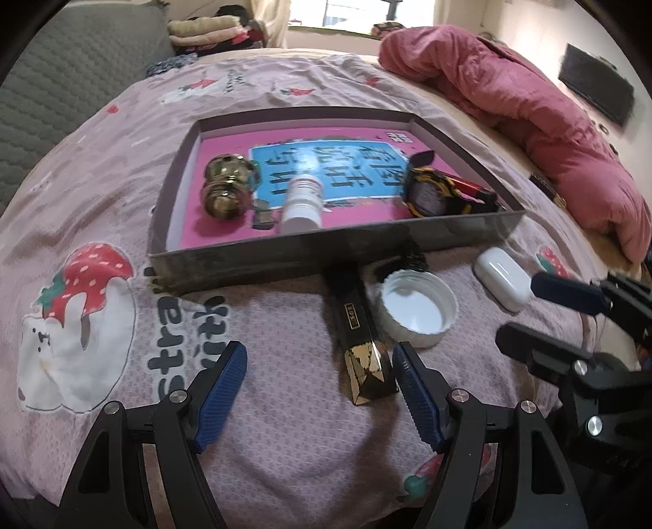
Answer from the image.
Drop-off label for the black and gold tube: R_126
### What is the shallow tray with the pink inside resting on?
A bed with a patterned cover

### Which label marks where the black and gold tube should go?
R_126

### Which is nearer in depth, the point at (212, 390) or the grey cardboard tray at pixel (285, 252)?
the point at (212, 390)

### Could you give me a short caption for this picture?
Black robot grippers reach toward small items in and around a shallow grey tray on a strawberry-patterned bed.

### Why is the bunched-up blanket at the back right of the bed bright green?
It isn't green; the bunched-up blanket is pink.

### In this image, is the black-and-gold faceted tube at pixel (361, 346) over 7 cm away from the camera?
yep

### For my depth test, please say which of the point at (371, 399) and the point at (360, 196) is the farther object.
the point at (360, 196)

